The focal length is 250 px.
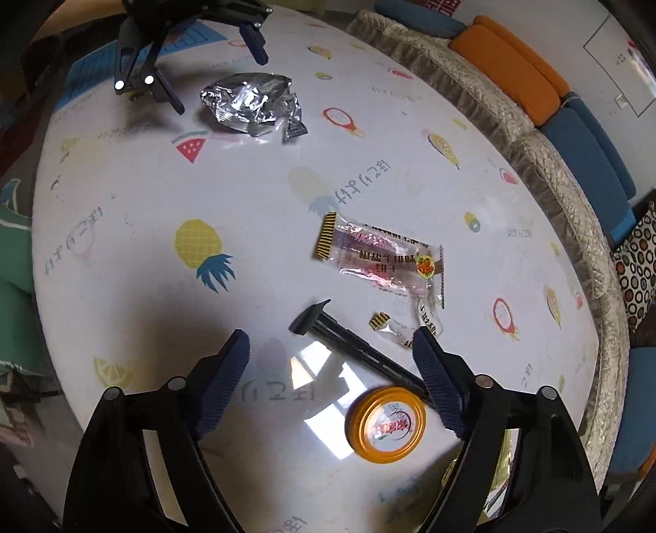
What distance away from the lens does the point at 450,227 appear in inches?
9.51

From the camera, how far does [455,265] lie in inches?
8.84

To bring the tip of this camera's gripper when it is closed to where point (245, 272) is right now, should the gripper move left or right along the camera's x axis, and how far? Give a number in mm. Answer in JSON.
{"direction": "left", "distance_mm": 60}

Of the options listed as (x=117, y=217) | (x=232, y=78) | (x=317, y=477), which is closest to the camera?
(x=317, y=477)

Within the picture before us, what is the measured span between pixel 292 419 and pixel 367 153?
25.1 centimetres

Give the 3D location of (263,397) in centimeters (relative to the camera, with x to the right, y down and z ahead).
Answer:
(-4.3, 8.3, 14.1)

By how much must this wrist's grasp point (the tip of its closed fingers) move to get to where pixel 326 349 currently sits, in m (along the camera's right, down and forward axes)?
(-0.004, 0.019, 0.035)

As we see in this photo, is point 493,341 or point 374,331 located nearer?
point 374,331

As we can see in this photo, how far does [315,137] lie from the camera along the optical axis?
234mm

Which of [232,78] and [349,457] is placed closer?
[349,457]

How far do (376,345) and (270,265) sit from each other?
0.095m

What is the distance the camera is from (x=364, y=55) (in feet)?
1.236

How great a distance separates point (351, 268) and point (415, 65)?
1126 mm

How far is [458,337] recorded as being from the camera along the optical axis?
0.645 feet

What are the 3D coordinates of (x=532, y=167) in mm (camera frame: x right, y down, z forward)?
(764, -381, 669)

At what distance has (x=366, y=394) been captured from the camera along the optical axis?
159 millimetres

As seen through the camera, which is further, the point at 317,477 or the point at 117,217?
the point at 117,217

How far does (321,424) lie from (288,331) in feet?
0.224

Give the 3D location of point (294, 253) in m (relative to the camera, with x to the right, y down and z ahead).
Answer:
(-0.026, -0.010, 0.183)

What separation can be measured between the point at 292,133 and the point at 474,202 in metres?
0.230

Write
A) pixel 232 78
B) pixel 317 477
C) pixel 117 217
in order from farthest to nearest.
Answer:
1. pixel 232 78
2. pixel 117 217
3. pixel 317 477

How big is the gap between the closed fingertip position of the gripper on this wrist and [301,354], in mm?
41

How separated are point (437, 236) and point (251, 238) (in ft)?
0.562

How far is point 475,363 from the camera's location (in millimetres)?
192

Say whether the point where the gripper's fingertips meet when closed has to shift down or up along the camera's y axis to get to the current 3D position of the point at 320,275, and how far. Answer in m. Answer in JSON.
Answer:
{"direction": "up", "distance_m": 0.031}

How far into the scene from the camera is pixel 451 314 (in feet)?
0.665

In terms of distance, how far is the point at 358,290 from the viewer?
18.7cm
